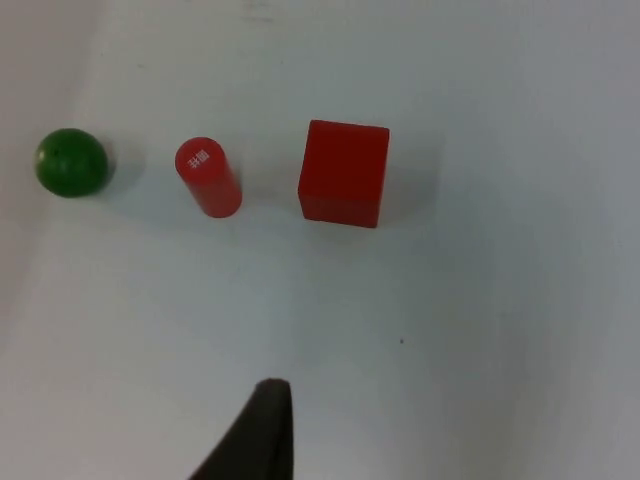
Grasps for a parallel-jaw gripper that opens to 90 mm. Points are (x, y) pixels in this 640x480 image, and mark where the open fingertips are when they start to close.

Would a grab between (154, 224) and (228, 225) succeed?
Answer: No

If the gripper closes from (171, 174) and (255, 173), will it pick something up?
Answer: Yes

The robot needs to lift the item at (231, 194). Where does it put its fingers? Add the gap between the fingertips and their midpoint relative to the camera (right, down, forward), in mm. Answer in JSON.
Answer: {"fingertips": [[175, 201], [248, 163]], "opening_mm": 50, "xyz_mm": [-66, -47, 376]}

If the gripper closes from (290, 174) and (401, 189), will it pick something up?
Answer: Yes

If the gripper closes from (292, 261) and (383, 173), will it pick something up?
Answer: No

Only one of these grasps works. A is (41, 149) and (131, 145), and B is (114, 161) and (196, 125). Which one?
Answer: A

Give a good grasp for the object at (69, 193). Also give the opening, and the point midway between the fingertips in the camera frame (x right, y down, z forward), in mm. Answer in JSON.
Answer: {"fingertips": [[42, 207], [119, 140]], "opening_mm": 66, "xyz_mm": [-157, -56, 407]}

